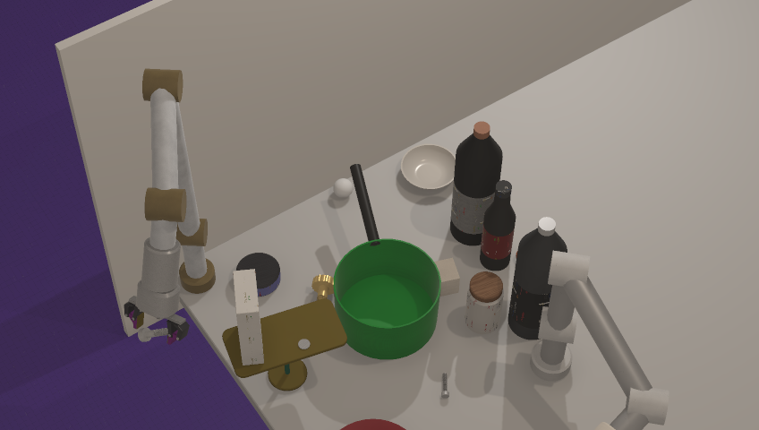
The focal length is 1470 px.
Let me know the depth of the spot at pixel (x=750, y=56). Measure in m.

3.23 m

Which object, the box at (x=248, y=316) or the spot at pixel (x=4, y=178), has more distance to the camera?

the spot at pixel (x=4, y=178)

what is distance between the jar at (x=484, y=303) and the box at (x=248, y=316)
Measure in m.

0.48 m

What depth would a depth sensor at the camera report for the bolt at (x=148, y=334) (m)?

2.40 m

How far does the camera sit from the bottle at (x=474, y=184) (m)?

2.76 m

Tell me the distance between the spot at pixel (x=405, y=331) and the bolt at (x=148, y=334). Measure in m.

0.51 m

